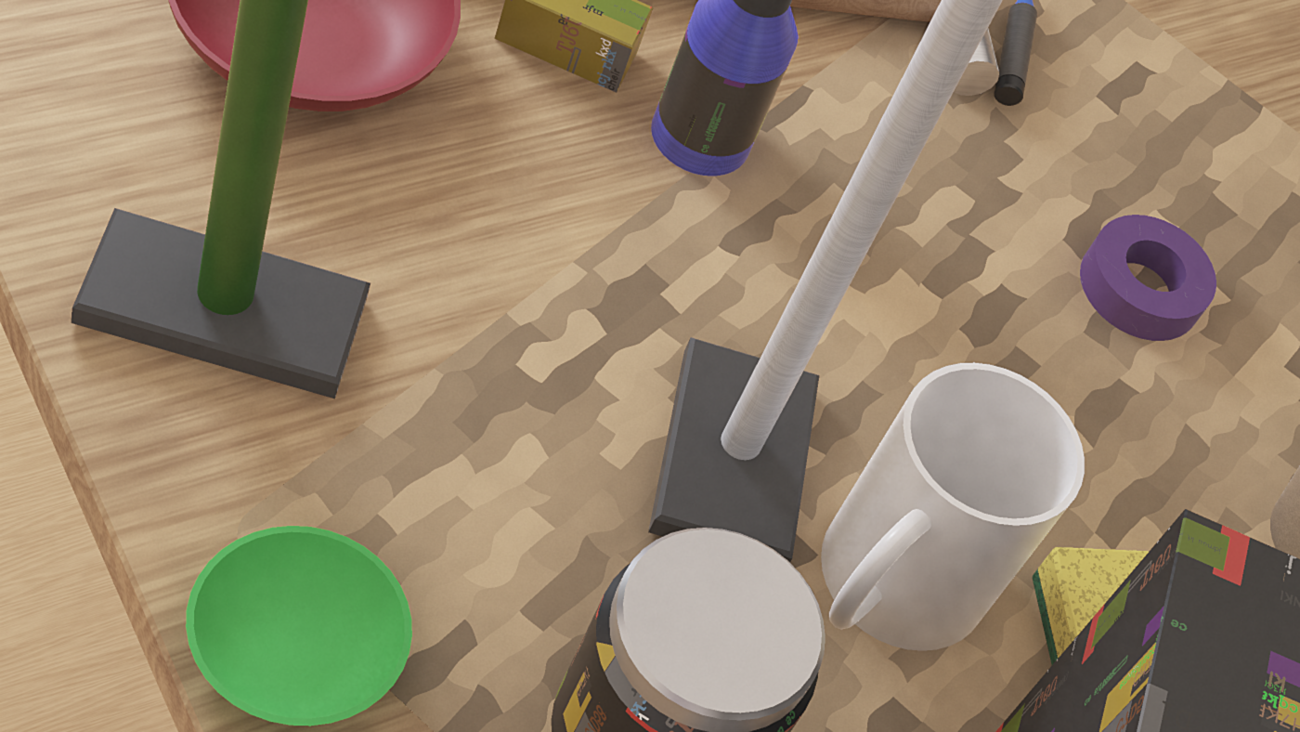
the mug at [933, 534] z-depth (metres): 0.89
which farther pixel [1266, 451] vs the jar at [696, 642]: pixel [1266, 451]
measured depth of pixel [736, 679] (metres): 0.80
